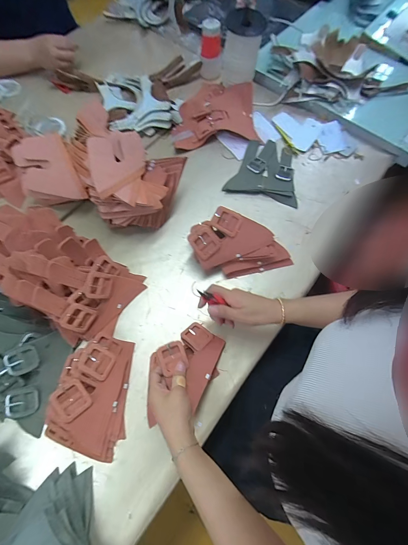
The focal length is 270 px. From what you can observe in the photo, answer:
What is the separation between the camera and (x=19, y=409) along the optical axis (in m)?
0.452

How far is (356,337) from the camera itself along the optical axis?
289 mm

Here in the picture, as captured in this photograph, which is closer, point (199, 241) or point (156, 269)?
point (199, 241)

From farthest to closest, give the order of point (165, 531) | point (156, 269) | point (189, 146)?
point (165, 531), point (189, 146), point (156, 269)

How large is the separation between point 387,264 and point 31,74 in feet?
3.712

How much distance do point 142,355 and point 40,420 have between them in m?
0.196

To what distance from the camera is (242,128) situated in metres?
0.694

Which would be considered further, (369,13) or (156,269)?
(369,13)

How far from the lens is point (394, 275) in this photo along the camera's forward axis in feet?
2.466

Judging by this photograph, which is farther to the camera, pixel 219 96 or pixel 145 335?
pixel 219 96

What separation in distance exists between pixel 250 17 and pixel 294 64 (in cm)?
17.3

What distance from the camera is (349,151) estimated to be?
696 mm

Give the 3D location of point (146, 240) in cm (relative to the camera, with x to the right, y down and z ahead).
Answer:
(-12.9, -7.1, 60.4)

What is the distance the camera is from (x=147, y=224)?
0.590 metres

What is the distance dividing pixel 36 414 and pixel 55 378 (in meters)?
0.061

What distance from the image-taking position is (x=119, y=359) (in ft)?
1.609

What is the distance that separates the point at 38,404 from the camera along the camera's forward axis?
463 millimetres

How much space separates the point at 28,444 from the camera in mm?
454

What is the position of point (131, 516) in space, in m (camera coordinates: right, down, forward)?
(-0.113, 0.378, 0.416)

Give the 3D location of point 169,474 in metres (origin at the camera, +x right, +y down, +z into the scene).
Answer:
(-0.055, 0.326, 0.434)

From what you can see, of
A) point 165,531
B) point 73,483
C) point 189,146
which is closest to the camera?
point 73,483

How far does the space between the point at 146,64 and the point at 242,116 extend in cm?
41.4

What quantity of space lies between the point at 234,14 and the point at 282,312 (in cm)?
67.4
